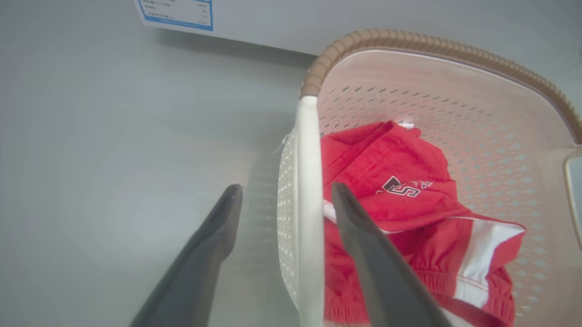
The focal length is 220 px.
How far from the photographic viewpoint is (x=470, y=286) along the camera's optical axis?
0.543ft

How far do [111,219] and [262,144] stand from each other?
163mm

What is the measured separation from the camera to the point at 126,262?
0.657 feet

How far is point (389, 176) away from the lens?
0.772 ft

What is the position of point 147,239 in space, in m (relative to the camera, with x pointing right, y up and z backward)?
(-0.136, -0.062, -0.208)

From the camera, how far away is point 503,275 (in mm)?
175

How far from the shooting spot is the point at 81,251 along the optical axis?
192 millimetres

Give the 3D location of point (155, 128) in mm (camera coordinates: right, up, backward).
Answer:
(-143, 48, -231)

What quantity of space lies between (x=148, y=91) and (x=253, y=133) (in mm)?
118

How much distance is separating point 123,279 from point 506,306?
31.6 cm

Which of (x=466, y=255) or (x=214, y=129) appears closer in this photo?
(x=466, y=255)

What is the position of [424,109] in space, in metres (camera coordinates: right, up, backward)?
(0.140, 0.069, -0.234)

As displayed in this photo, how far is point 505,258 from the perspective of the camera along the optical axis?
0.180 meters

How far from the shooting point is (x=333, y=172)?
24.0 centimetres

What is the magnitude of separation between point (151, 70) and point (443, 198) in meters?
0.328

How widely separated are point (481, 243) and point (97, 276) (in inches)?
13.04

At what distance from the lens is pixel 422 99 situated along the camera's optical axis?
22.2 centimetres

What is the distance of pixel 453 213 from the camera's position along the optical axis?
20.6cm

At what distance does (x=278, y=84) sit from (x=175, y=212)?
18.2cm
